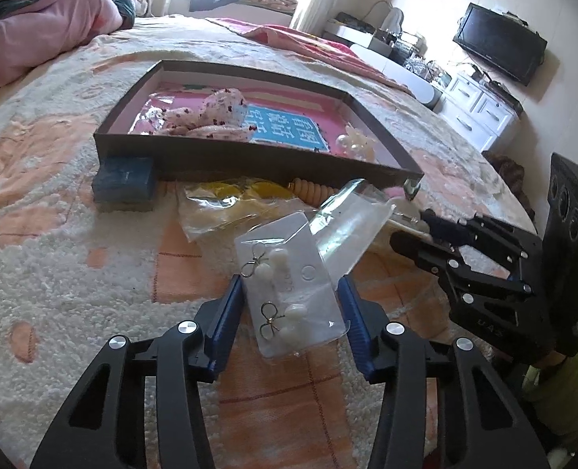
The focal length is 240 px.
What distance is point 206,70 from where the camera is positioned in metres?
0.27

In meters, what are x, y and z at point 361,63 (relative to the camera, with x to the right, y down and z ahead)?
(0.326, -0.758, 0.854)

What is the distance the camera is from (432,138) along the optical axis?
0.47 metres

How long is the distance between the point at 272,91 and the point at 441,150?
39.1cm

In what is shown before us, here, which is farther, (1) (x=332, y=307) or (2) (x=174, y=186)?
(2) (x=174, y=186)

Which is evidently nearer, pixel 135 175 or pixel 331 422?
pixel 331 422

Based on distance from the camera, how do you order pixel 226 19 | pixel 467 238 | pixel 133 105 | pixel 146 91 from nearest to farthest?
pixel 467 238 → pixel 133 105 → pixel 146 91 → pixel 226 19

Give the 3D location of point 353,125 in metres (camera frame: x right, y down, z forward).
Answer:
(0.097, -0.164, 0.334)

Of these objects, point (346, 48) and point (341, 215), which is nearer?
point (341, 215)

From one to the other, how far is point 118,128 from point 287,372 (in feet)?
0.71

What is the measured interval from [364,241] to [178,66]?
1.092 ft

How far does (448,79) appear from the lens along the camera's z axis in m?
1.26

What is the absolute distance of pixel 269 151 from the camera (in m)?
0.16

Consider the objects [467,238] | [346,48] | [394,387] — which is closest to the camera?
[394,387]

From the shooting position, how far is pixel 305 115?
1.003 ft

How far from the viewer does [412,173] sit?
214 mm

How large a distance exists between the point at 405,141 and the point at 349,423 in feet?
1.43

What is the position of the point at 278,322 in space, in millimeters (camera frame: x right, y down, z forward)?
(-4, 38, 102)

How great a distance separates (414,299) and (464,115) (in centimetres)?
173.2

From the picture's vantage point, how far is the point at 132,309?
97mm

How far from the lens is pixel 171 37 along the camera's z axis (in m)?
0.49

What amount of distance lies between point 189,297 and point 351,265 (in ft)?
0.28

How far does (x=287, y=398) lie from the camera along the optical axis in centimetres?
9.7
